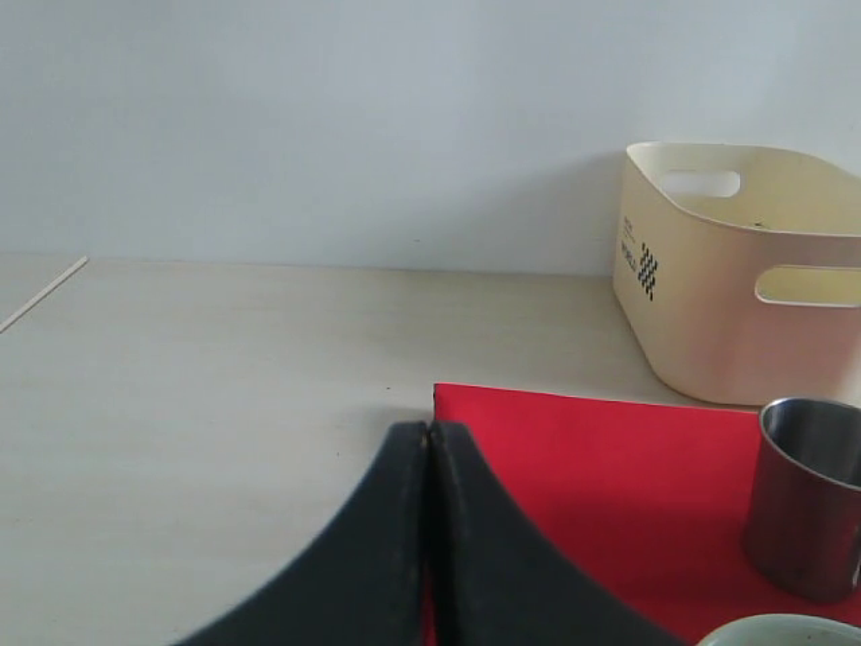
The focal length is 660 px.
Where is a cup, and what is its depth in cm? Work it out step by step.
Pixel: (806, 491)
Opposite edges: (802, 399), (802, 596)
Apparent size = 596 - 399 = 197 px
Real size ≈ 10.1 cm
Distance from the camera = focal length * real size / apparent size = 660 * 10.1 / 197 = 33.8 cm
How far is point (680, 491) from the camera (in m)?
0.399
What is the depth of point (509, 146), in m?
0.643
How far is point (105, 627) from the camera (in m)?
0.319
